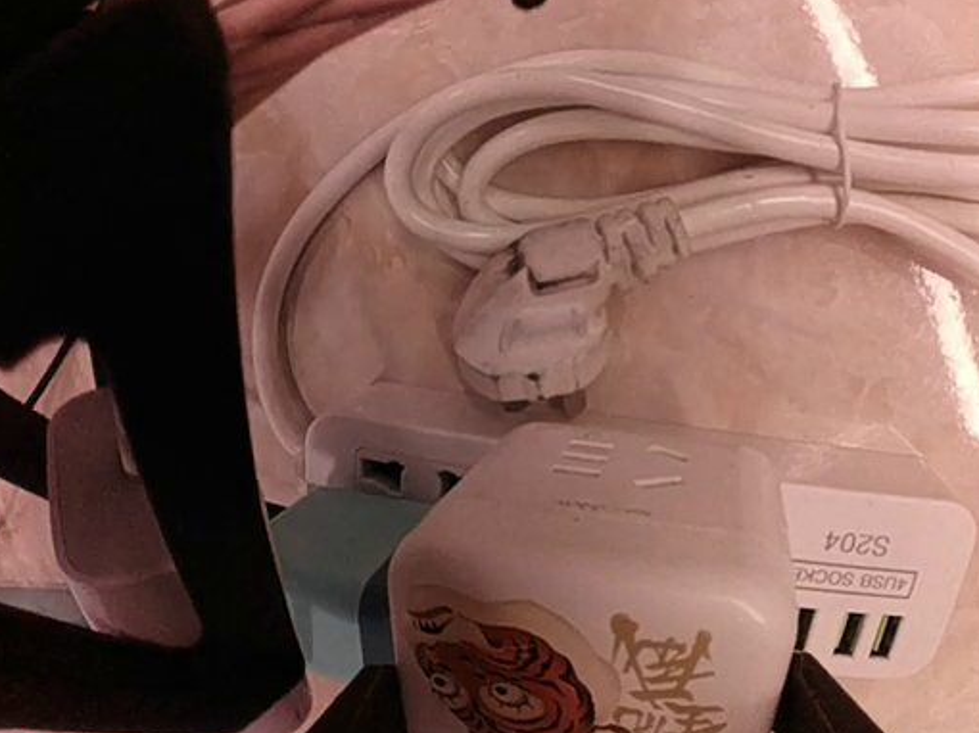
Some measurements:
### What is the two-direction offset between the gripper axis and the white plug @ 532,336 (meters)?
Left: 0.010 meters, then up: 0.032 meters.

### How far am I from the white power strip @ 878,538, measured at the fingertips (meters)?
About 0.075 meters.

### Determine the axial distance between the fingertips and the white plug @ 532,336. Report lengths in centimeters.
About 6.1 centimeters.

